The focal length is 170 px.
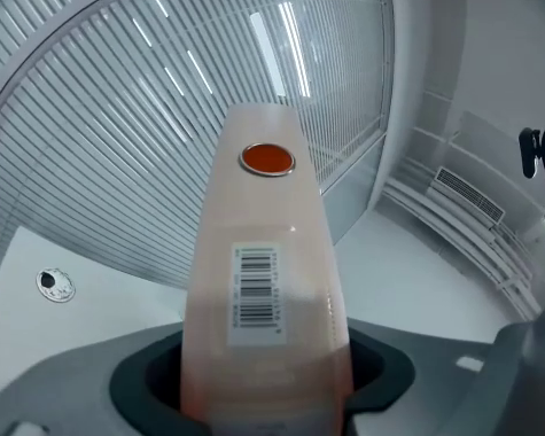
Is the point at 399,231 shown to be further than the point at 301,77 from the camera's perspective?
Yes

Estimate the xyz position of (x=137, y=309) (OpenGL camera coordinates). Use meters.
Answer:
(-0.285, -0.186, -0.275)

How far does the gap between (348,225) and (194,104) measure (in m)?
1.938

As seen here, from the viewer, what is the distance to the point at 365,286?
1.786 metres

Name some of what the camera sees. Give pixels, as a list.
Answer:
- board (264, 242)

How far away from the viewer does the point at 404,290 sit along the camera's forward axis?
169.3 centimetres

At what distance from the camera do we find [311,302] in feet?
0.268

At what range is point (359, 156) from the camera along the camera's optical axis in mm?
1143

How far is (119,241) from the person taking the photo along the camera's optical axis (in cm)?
41.2

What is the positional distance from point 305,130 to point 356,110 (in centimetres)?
43.0

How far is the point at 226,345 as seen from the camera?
0.069 metres

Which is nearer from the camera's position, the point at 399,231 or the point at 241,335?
the point at 241,335

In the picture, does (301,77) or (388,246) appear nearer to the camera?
(301,77)

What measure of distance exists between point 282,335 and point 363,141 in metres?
1.321

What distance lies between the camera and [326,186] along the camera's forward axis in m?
1.047

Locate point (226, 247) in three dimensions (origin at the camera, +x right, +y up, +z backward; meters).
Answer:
(-0.026, -0.016, -0.095)

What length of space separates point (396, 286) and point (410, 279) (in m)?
0.229

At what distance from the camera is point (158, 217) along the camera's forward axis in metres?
0.475
